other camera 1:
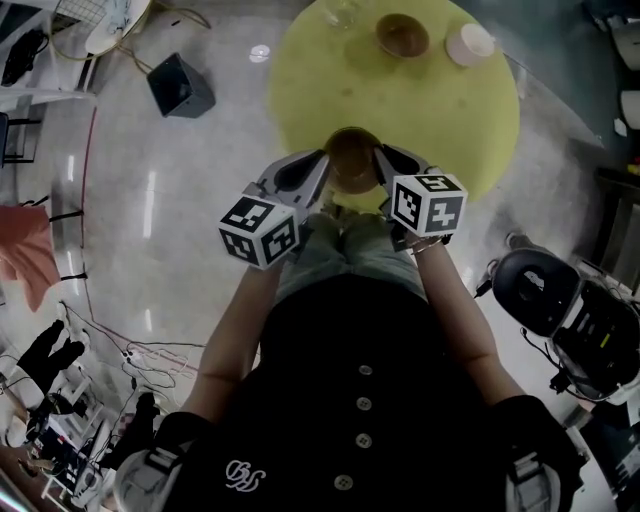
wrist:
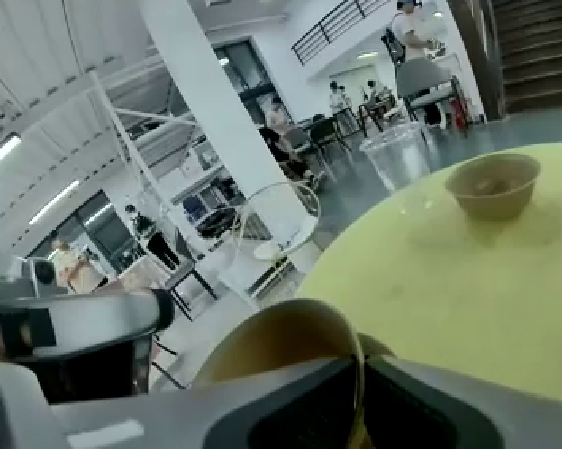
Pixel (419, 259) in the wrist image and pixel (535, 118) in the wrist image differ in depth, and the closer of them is pixel (419, 259) in the wrist image.
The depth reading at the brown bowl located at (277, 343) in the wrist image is 0.15 metres.
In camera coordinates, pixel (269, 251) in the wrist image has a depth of 1.34 metres.
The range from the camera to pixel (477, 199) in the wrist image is 0.19 metres.
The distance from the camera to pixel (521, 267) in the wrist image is 0.14 metres.
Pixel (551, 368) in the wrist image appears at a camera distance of 0.07 metres.
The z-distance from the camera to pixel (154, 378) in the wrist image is 2.06 metres.
